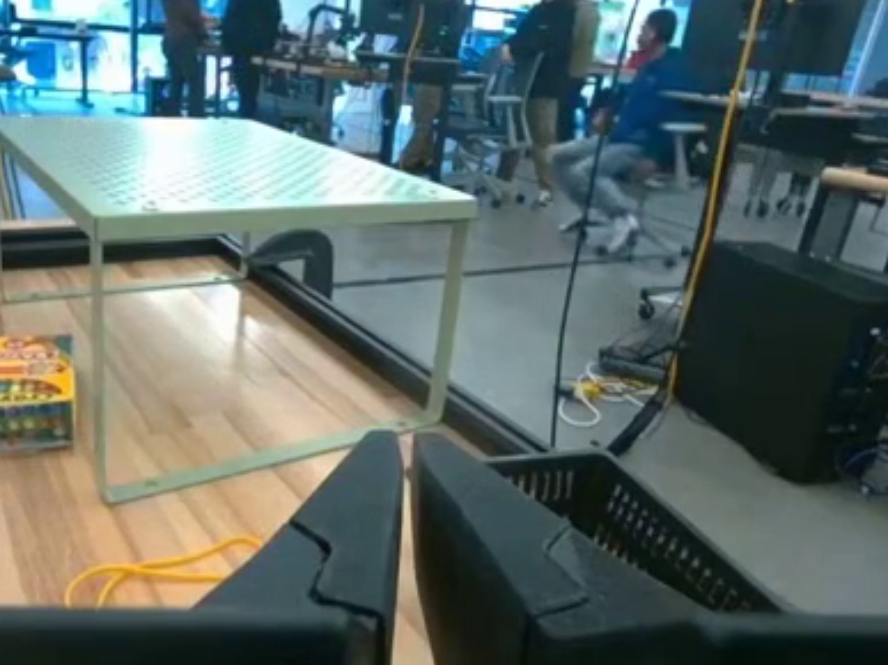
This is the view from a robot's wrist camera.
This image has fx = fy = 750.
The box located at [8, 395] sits 0.382 meters from the gripper's fingertips.
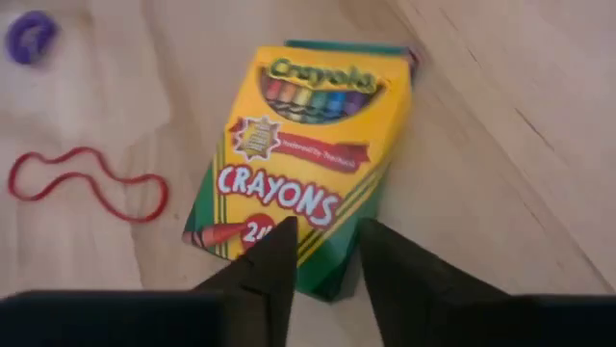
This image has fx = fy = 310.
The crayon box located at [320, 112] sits 0.064 meters from the gripper's fingertips.
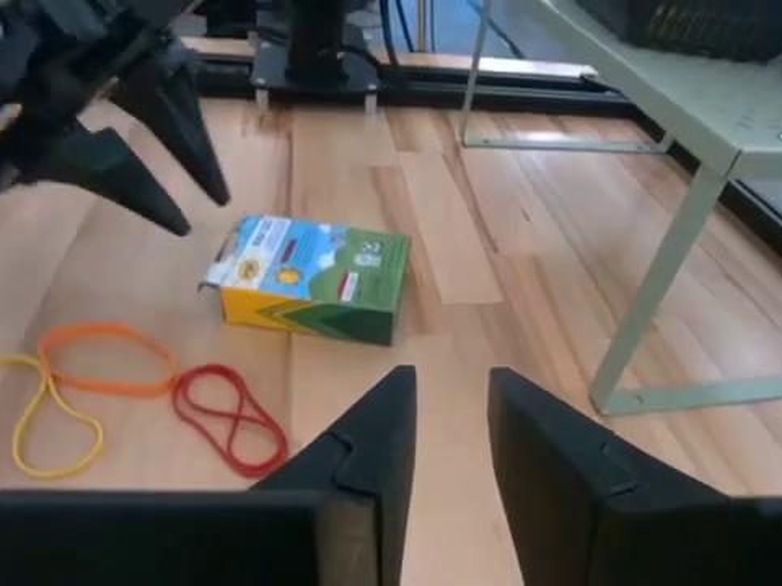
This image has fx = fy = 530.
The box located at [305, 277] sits 0.201 meters from the gripper's fingertips.
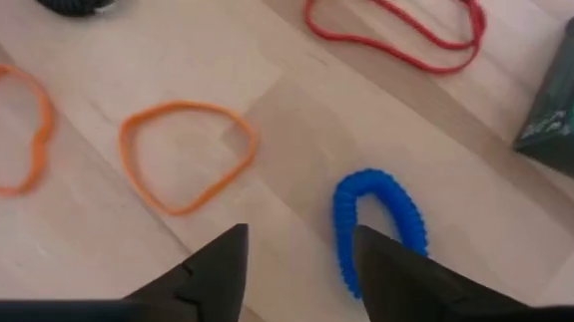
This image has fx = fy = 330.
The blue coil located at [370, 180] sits 0.050 meters from the gripper's fingertips.
